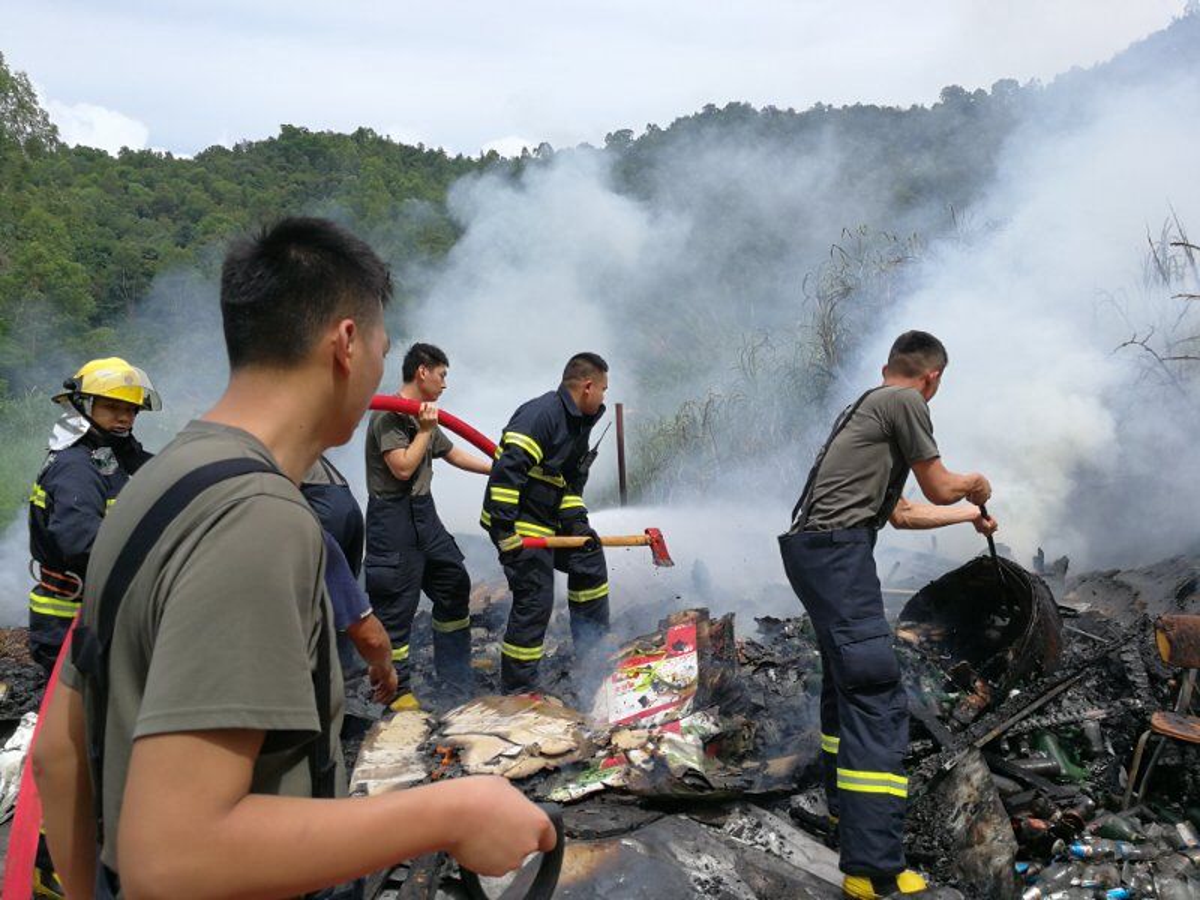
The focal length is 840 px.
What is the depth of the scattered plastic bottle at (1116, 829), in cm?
360.2
